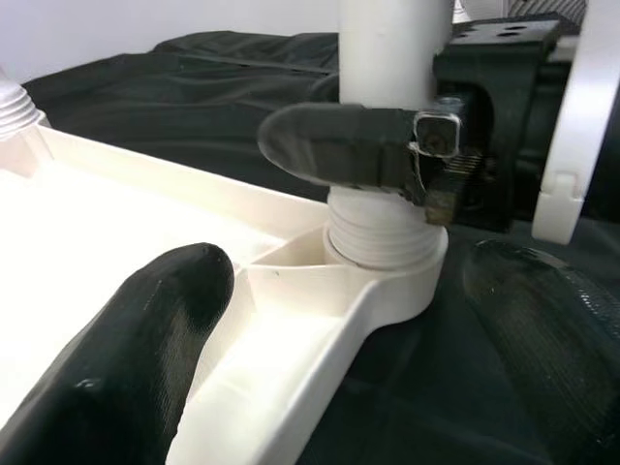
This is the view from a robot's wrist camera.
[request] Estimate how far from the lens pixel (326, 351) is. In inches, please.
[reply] 5.7 in
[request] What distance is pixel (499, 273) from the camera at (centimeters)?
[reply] 8.4 cm
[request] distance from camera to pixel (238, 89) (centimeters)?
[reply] 46.1 cm
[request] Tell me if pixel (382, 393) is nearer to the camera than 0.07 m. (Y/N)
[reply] N
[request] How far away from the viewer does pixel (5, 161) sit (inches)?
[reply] 11.4 in
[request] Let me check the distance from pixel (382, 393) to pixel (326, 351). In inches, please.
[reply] 1.7 in
